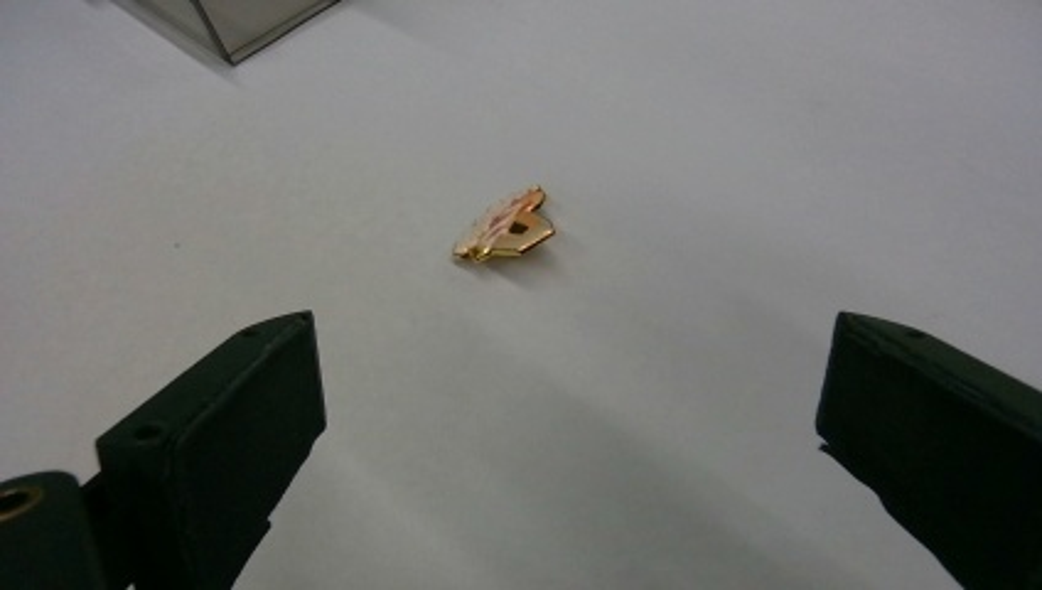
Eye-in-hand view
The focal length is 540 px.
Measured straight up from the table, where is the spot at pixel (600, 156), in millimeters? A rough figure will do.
0 millimetres
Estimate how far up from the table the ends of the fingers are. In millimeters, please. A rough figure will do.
37 millimetres
